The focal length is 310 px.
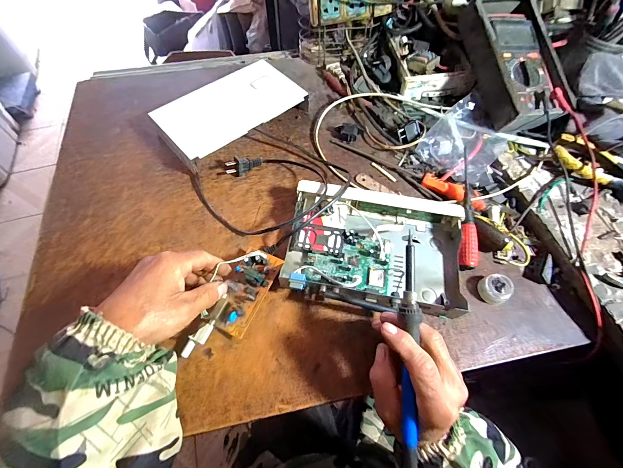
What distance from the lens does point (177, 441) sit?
0.294 meters

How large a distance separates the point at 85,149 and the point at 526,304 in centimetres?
67.1

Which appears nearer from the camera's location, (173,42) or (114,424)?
(114,424)

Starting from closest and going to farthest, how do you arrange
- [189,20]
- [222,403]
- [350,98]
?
[222,403] → [350,98] → [189,20]

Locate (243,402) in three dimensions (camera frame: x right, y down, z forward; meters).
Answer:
(-0.072, 0.176, 0.326)

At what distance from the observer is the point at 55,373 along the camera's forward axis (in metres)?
0.236

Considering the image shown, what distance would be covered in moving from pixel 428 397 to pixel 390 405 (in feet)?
0.137

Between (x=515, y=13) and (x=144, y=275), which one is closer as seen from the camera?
(x=144, y=275)

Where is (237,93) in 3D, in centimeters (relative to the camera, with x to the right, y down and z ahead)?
(-12.2, -23.2, 51.3)

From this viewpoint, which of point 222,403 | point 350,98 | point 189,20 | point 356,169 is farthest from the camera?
point 189,20

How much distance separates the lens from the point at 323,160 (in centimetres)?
48.1

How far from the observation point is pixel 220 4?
165.5 cm

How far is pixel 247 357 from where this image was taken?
347 mm

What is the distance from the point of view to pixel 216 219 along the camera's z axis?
1.418ft

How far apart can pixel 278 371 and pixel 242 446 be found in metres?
0.330

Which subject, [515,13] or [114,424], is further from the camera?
[515,13]

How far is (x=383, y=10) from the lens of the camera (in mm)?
519

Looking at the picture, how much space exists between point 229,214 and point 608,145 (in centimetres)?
53.6

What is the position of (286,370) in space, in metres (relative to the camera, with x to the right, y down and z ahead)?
(-0.027, 0.150, 0.342)

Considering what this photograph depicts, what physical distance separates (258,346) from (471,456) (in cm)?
23.6

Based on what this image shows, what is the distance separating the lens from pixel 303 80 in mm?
580

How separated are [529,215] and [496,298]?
0.140m

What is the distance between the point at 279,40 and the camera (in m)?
1.136
